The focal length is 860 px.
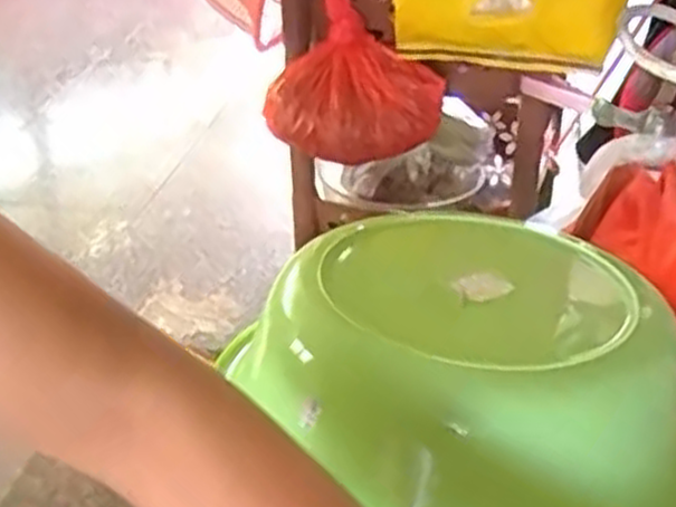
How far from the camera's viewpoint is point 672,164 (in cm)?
76.3

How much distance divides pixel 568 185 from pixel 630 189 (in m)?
0.066

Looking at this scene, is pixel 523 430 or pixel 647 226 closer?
pixel 523 430

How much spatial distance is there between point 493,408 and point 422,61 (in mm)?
501

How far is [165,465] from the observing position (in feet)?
1.074

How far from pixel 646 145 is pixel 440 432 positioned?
413 millimetres

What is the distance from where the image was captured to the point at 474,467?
1.543ft

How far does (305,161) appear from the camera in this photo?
1.003 metres

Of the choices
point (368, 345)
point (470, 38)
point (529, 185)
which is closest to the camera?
point (368, 345)

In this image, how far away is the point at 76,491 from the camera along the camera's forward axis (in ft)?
2.012

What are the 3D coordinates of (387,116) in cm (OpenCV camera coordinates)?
(4.8, -13.4, 85.3)

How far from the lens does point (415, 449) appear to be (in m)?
0.487

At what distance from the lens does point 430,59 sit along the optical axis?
2.854 feet

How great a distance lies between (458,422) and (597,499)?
0.084m

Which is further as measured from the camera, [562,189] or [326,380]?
[562,189]

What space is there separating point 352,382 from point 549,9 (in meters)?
0.439

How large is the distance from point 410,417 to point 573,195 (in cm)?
44.6

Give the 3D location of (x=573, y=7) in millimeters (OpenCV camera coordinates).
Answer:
(207, -216, 773)

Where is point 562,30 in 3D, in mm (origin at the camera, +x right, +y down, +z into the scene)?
(199, -198, 780)

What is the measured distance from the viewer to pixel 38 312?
291mm

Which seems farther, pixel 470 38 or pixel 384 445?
pixel 470 38

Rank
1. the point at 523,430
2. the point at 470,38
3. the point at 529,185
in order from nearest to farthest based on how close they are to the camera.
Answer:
the point at 523,430
the point at 470,38
the point at 529,185

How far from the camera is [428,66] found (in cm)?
87.4
